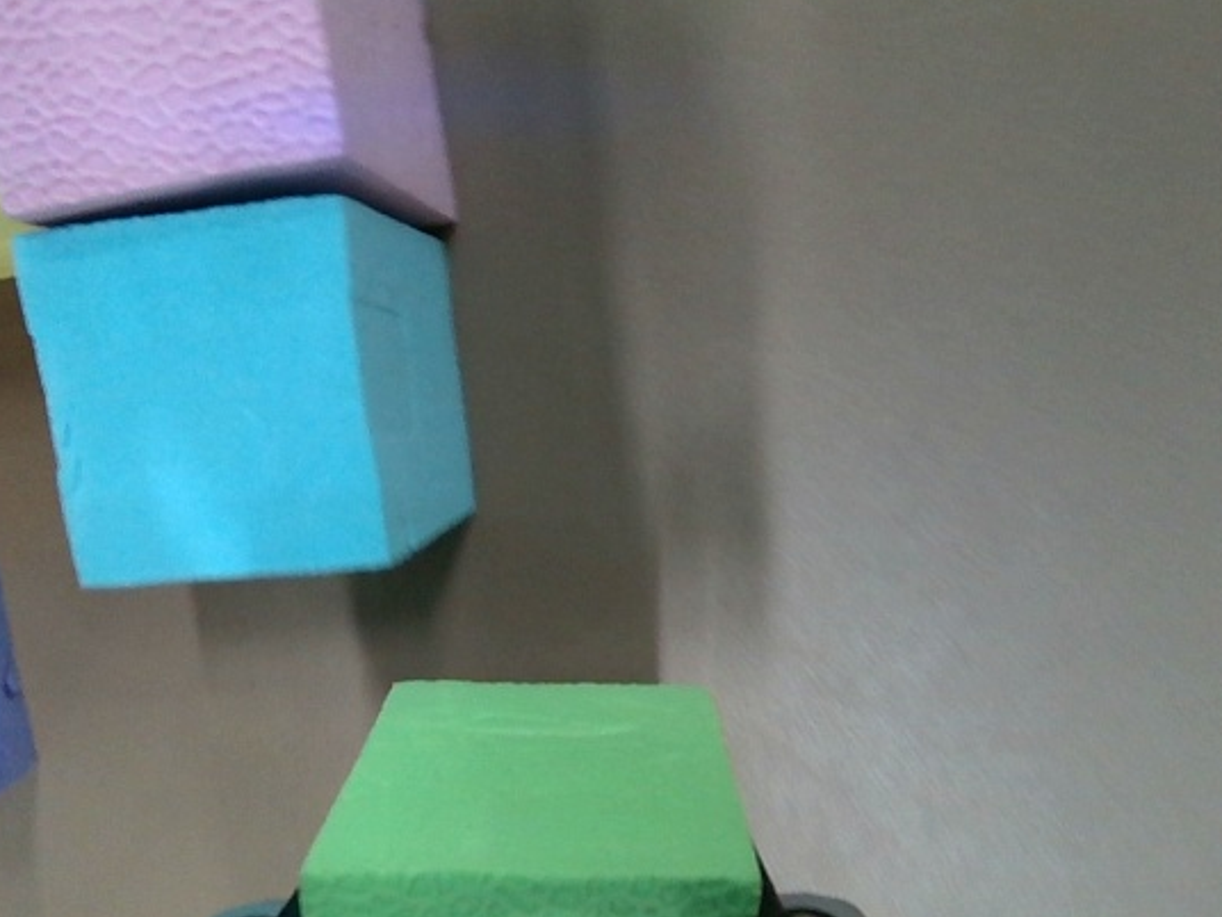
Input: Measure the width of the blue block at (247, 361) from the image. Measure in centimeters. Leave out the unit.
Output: 7.7
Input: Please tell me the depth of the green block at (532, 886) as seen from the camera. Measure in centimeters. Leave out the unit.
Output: 11.4
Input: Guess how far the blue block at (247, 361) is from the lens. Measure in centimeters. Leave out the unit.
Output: 14.4
